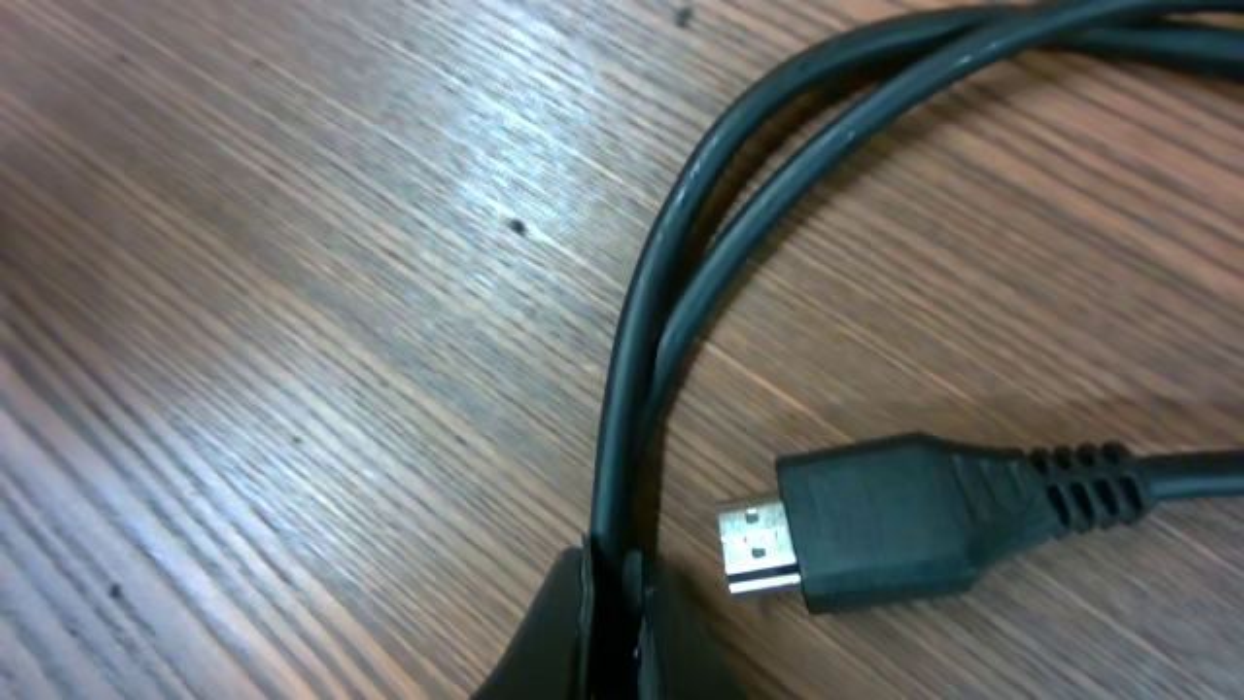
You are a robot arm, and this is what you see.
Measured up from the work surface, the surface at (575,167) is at 0.0 inches.
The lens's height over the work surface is 4.0 inches.
